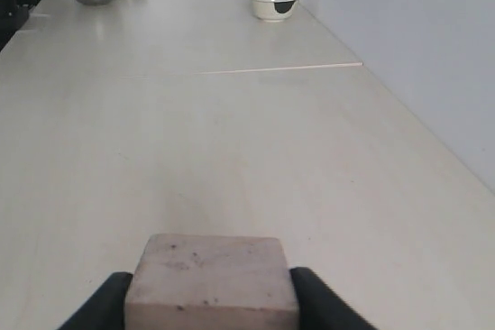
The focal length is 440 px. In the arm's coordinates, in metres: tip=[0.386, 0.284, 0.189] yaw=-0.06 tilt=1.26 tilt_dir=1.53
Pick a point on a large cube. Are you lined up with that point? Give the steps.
Large cube: at (211, 312)
Where the gripper would land, going straight down: (210, 304)
Offset right in the picture ≈ 0.001 m
Offset up in the picture ≈ -0.014 m
Picture right, in the arm's axes = (cos(yaw), sin(yaw)) = (cos(-0.06), sin(-0.06)) = (0.998, -0.060)
Picture up, in the arm's axes = (-sin(yaw), cos(yaw)) = (0.060, 0.998)
Move = offset right × picture right + offset up × picture up = 0.001 × (0.998, -0.060) + (-0.014) × (0.060, 0.998) = (0.000, -0.014) m
Target = tip + move = (0.386, 0.284) + (0.000, -0.014) = (0.386, 0.270) m
Length of the move = √(0.000² + (-0.014)²) = 0.014 m
Lined up (within 0.02 m)? 0.014 < 0.02, so yes
